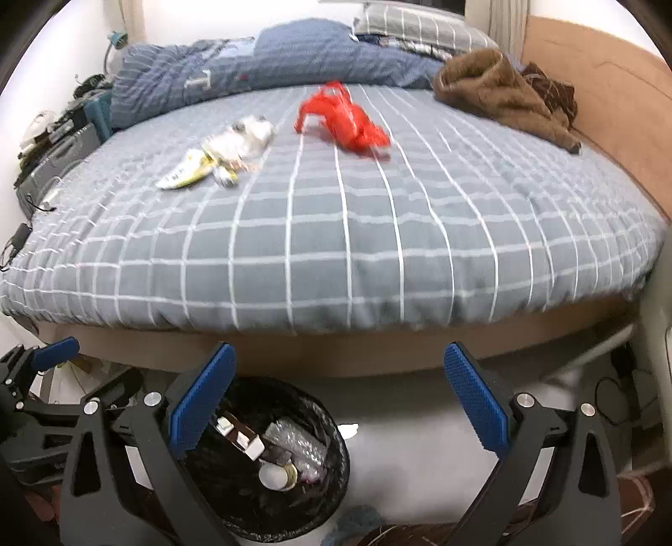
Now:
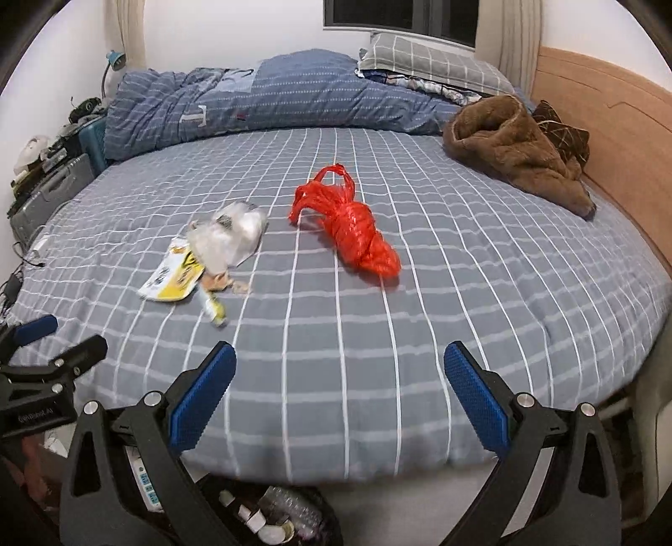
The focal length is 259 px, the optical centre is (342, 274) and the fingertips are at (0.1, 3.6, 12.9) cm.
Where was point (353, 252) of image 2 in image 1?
[349, 136]
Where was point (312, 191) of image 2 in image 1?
[314, 102]
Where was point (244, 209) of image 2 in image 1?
[256, 120]
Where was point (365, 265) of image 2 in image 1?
[361, 142]
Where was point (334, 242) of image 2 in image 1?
[333, 136]
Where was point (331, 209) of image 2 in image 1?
[330, 110]
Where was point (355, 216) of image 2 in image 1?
[350, 111]
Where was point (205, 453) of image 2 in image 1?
[202, 297]
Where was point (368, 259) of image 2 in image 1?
[363, 137]
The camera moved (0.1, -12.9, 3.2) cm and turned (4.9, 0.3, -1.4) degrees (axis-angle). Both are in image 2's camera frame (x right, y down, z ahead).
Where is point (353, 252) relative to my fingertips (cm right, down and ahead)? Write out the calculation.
In image 1: (349, 136)
Lens distortion: too large to triangulate
Estimated depth ≈ 28.1 cm
Right of the camera = (x − centre x) × depth ÷ focal length = (353 − 342) × 28.1 ÷ 259 = 1.2 cm
Down from the camera = (y − centre y) × depth ÷ focal length = (252 − 274) × 28.1 ÷ 259 = -2.4 cm
From the fingertips = (right, down, depth) − fingertips = (1.2, -2.4, 28.1) − (0.1, 3.6, 12.9) = (1.1, -6.0, 15.2) cm
Between the fingers? no
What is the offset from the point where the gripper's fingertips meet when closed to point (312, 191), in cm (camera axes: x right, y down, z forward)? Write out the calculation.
In image 1: (314, 102)
Lens distortion: too large to triangulate
Estimated depth ≈ 31.9 cm
Right of the camera ≈ -3.8 cm
Down from the camera ≈ -10.6 cm
From the fingertips = (right, down, depth) − fingertips = (-3.8, -10.6, 31.9) − (0.1, 3.6, 12.9) = (-3.9, -14.2, 19.0) cm
Between the fingers? no
